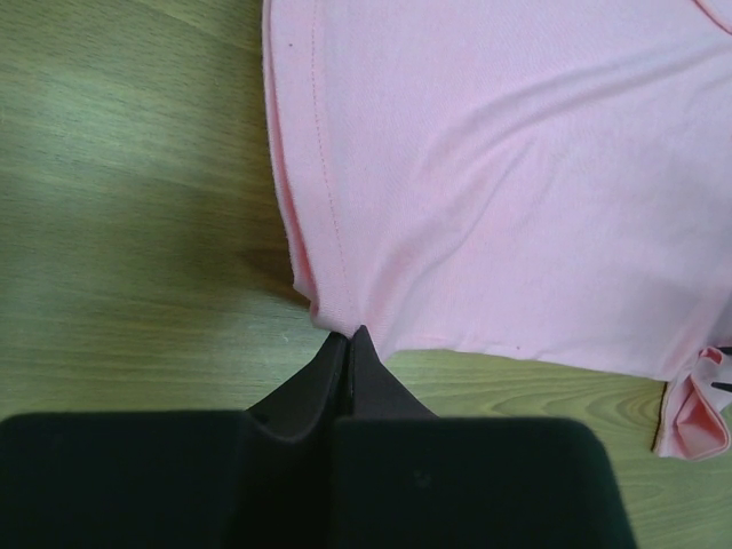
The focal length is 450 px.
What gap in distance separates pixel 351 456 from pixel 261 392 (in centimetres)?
18.2

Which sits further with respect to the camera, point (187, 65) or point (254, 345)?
point (254, 345)

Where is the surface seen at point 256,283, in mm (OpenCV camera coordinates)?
(-49, 1, 193)

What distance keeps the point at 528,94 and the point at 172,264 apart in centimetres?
19.8

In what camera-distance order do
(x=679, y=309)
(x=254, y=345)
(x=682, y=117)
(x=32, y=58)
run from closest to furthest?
(x=32, y=58) → (x=254, y=345) → (x=682, y=117) → (x=679, y=309)

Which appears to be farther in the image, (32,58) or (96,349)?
(96,349)

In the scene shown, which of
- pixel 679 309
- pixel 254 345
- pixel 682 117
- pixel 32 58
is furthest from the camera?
pixel 679 309

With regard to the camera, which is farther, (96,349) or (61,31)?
(96,349)

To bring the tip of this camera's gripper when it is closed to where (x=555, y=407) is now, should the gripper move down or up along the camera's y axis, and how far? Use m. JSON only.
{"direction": "down", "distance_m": 0.070}

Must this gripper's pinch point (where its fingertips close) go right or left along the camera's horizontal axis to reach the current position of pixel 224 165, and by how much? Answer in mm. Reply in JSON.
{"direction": "left", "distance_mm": 52}

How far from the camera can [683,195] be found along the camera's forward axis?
31.8cm

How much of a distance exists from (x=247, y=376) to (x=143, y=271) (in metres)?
0.063

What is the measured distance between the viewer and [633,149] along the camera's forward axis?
0.286 meters

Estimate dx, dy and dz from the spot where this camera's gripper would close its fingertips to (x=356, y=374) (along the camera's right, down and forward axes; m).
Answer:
(0.003, 0.004, -0.051)

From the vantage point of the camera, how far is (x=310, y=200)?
0.188 m

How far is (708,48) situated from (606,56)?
0.339 ft

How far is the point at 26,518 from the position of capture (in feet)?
0.097

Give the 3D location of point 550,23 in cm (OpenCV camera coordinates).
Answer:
(9.7, -13.7, 23.6)

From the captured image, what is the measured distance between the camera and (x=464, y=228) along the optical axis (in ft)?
0.771

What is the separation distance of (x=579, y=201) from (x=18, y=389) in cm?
29.3

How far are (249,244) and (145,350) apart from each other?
0.194 feet

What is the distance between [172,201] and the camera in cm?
17.3

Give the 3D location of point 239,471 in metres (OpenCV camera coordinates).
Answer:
(-0.010, 0.015, 0.035)

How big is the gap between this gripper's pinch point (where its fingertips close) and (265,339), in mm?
65

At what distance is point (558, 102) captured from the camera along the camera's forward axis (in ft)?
0.818

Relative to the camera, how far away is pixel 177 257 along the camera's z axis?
0.177 meters

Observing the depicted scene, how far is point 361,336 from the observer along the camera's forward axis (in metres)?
0.131
